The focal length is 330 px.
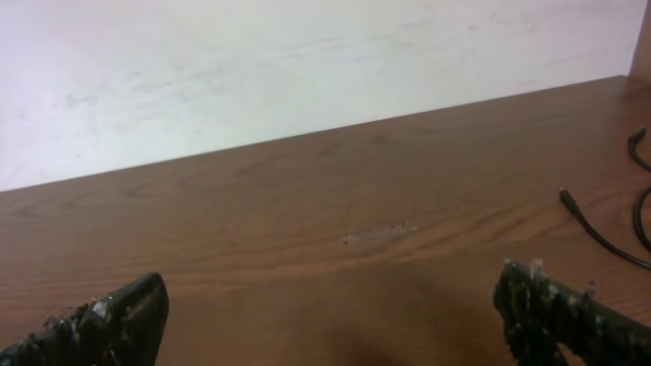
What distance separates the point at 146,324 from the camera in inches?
3.37

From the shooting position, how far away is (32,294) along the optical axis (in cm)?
37.1

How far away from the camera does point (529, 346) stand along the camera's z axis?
0.269ft

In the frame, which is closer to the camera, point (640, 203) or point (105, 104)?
point (640, 203)

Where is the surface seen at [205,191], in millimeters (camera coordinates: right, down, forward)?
(-176, 15, 499)

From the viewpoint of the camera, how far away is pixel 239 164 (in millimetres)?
557

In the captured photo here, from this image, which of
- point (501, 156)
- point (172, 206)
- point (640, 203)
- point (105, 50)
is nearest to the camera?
point (640, 203)

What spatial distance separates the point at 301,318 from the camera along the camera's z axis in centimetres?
28.2

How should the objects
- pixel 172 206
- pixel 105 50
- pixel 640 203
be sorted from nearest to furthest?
pixel 640 203 < pixel 172 206 < pixel 105 50

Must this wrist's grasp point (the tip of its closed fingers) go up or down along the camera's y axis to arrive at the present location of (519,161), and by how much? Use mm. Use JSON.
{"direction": "up", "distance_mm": 61}

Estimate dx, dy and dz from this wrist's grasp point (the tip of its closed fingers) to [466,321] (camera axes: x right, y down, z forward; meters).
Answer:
(0.111, 0.073, 0.158)

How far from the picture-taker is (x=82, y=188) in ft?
1.943

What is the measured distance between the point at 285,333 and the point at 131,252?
24.6 centimetres

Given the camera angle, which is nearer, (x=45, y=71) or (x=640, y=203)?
(x=640, y=203)

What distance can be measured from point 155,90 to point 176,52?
80 millimetres

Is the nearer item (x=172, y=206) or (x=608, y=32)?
(x=172, y=206)

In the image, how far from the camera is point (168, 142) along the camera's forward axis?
0.613 metres

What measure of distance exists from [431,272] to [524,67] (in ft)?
1.513

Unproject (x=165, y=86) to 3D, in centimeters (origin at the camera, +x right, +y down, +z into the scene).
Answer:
(-26.9, -16.2, 56.2)

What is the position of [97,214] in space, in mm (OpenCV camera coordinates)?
(-346, 50, 502)

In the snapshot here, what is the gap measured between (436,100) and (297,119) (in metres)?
0.252

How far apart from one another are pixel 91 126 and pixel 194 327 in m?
0.485

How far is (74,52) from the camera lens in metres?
0.530

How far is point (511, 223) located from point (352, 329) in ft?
0.641

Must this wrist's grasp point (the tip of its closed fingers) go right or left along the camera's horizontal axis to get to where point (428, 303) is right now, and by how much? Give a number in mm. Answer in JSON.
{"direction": "right", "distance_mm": 88}

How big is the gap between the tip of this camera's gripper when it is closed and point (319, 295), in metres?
0.216

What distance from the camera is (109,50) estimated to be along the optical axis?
1.739 feet
